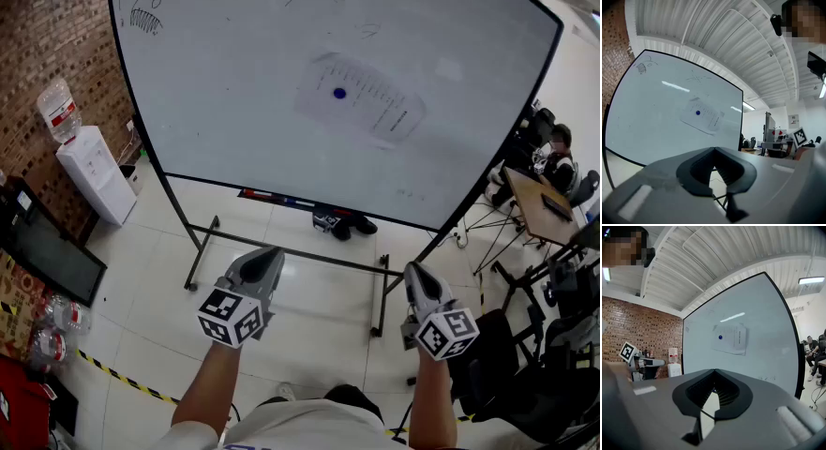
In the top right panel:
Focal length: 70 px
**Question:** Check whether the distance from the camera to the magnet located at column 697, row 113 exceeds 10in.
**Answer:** Yes.

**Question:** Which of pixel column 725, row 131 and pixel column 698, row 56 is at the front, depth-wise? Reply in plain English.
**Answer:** Pixel column 725, row 131 is the nearer one.

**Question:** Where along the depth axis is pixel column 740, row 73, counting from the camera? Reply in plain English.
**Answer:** Estimated at 61.7in.

